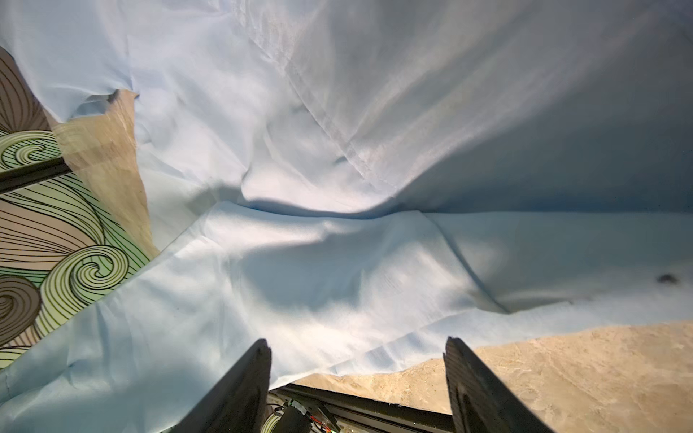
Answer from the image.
For the surface at (527,14) and the surface at (480,305), which is farther from the camera?
surface at (480,305)
please estimate depth for the surface at (156,14)
(in inches) Digits only.
6.6
The surface at (396,238) closer than the surface at (237,93)?
yes
In this picture, how far from the camera is the surface at (621,149)? (in inches) Digits only.
3.4
What distance is the surface at (149,342) from the camera at? (in inches) Digits only.
11.2
Taking depth into account, what's the distance between the surface at (527,14) and the surface at (237,93)? (in inches) Digits only.
6.7
